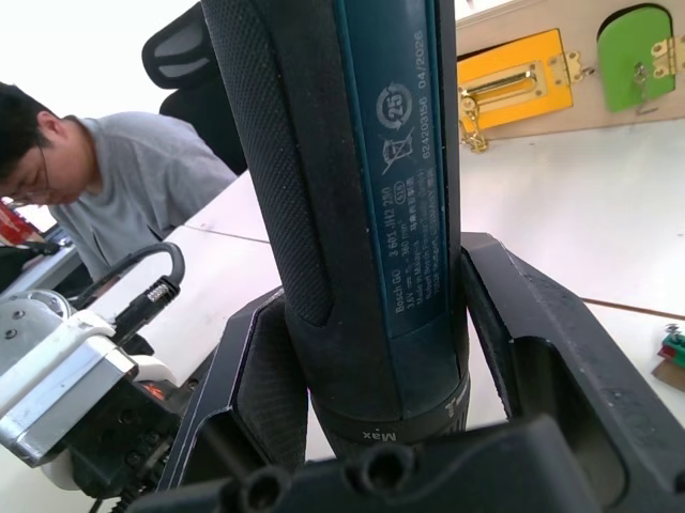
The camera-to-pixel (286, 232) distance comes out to 0.063 m.
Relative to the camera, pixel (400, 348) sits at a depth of 0.070 m.
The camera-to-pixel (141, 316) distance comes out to 0.167 m.
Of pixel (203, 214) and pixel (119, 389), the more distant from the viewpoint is pixel (203, 214).
